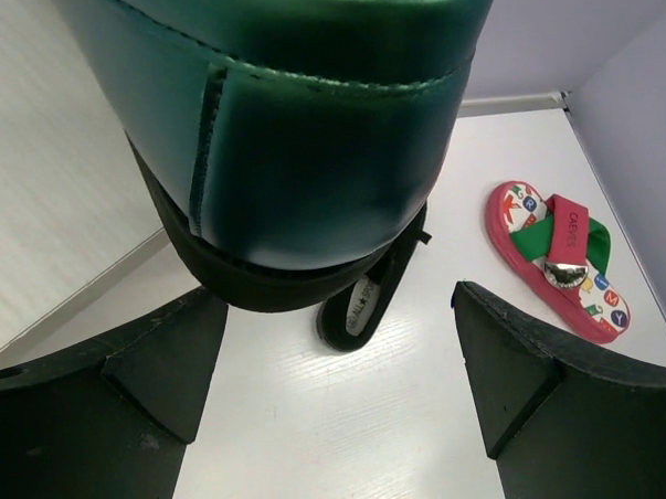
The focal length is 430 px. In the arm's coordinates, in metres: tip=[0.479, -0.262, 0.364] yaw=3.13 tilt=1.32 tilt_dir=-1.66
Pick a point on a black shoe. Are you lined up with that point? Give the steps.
Black shoe: pixel (349, 317)
Where the gripper would land, going straight down: (252, 385)
Gap right in the picture ≈ 0.091 m
Gap up in the picture ≈ 0.067 m
Picture right, in the arm's axes = (cos(yaw), sin(yaw)) = (cos(3.13), sin(3.13)) = (-1.000, 0.012)
Picture up, in the arm's axes = (-sin(yaw), cos(yaw)) = (-0.012, -1.000)
Move = gap right × picture right + gap up × picture up = 0.091 × (-1.000, 0.012) + 0.067 × (-0.012, -1.000) = (-0.092, -0.066) m
New position = tip + move = (0.479, -0.262) + (-0.092, -0.066) = (0.387, -0.328) m
Distance to move = √((-0.092)² + (-0.066)²) = 0.113 m
Lined up (within 0.02 m)? 0.113 ≥ 0.02, so no
